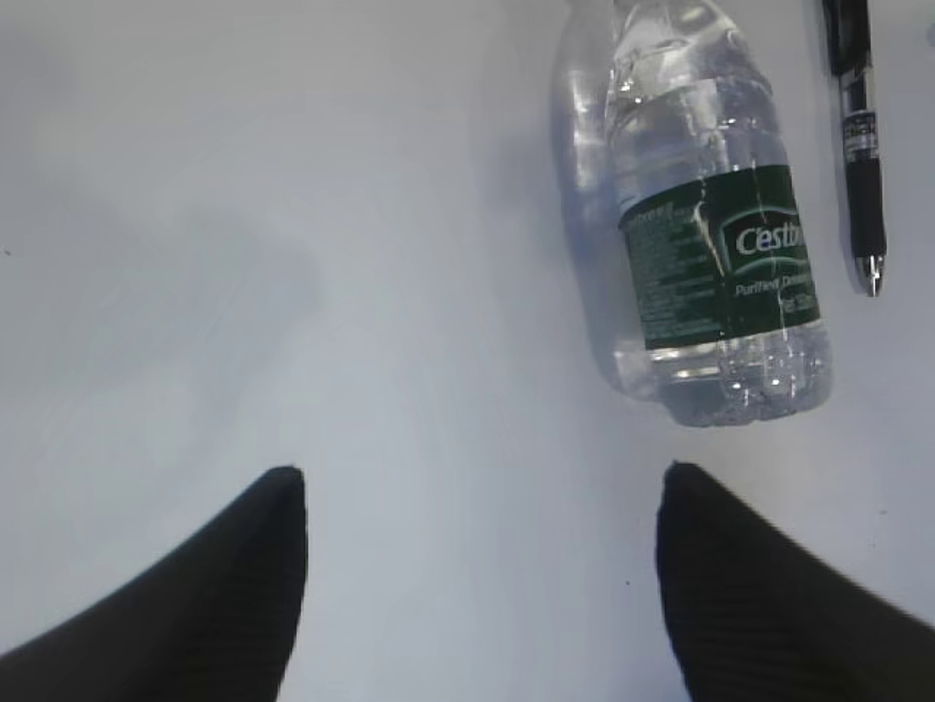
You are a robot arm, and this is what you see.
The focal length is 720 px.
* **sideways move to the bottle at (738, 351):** Right by 9 centimeters
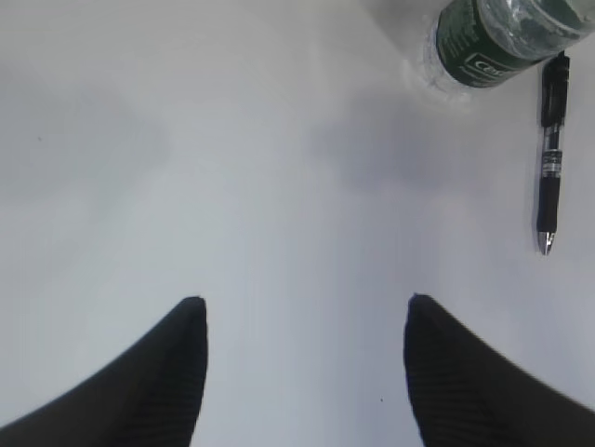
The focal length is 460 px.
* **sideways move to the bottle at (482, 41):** Right by 10 centimeters
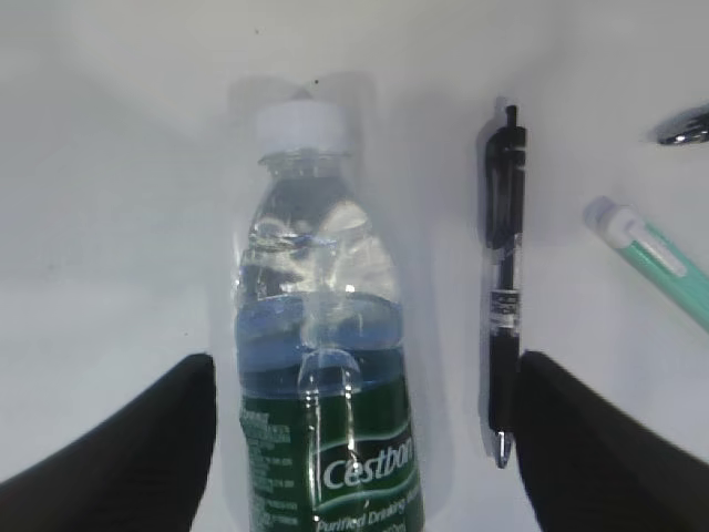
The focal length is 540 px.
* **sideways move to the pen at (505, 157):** Right by 6 centimeters
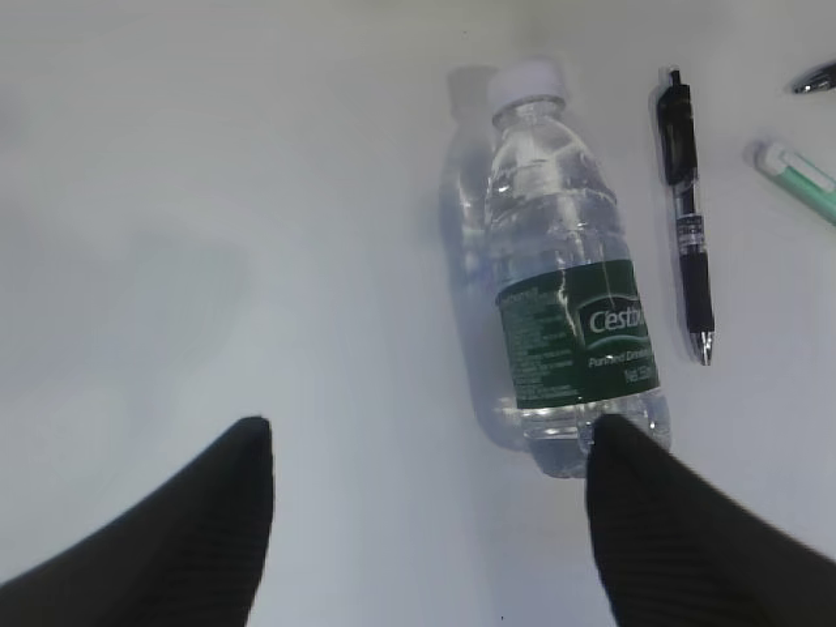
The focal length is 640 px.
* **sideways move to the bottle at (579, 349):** Right by 6 centimeters
